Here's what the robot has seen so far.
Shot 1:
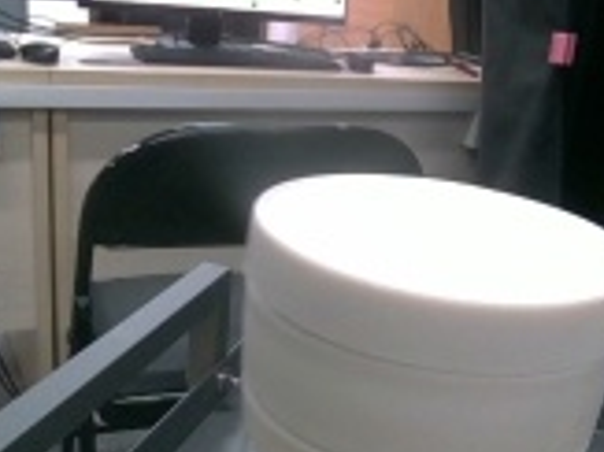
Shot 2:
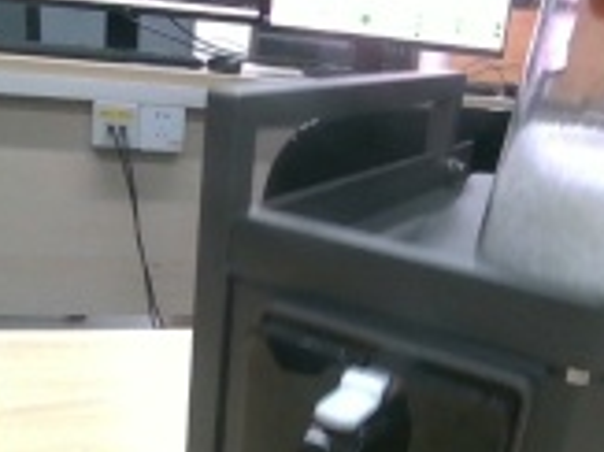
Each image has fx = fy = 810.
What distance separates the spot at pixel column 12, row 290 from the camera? ~155.8 cm
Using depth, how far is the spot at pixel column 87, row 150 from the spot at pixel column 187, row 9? ~47.1 cm
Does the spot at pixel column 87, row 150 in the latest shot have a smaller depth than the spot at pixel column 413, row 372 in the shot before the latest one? no
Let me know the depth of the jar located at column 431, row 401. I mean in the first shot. ~10.4 cm
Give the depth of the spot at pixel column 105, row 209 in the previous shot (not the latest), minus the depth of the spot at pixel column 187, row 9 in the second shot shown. -86.9 cm
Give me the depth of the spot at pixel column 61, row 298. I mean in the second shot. ~158.2 cm
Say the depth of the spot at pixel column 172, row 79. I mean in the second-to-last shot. ~147.4 cm
